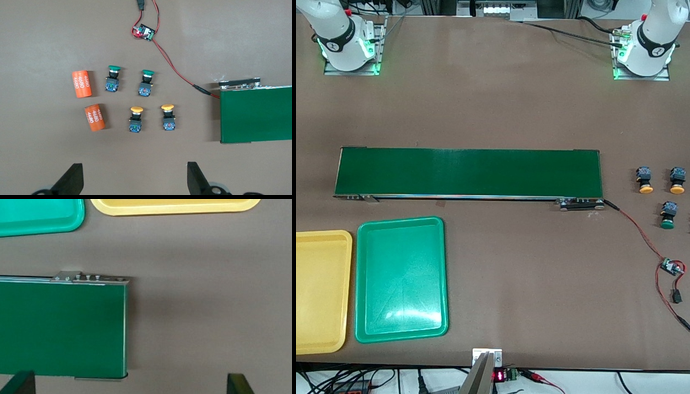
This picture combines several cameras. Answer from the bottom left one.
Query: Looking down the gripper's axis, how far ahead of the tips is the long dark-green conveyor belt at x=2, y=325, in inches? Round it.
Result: 13 inches or so.
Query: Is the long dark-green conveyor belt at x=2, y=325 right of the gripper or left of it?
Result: The long dark-green conveyor belt at x=2, y=325? left.
